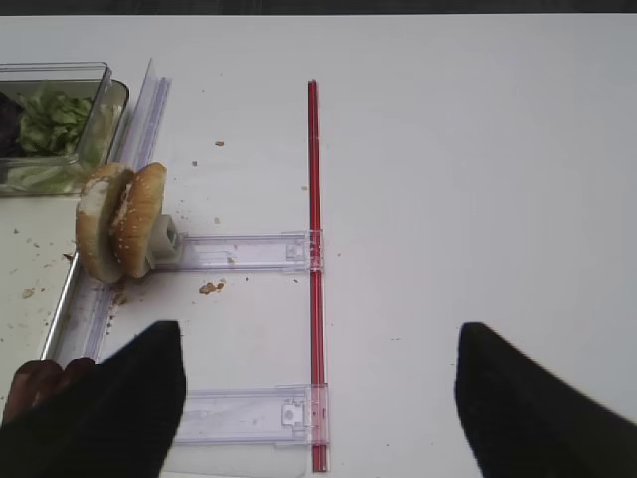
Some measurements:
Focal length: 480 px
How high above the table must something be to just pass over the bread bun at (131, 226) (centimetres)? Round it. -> 8 cm
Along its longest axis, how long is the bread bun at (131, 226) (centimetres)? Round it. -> 8 cm
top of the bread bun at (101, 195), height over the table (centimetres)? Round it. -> 9 cm
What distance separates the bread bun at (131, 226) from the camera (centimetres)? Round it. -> 33 cm
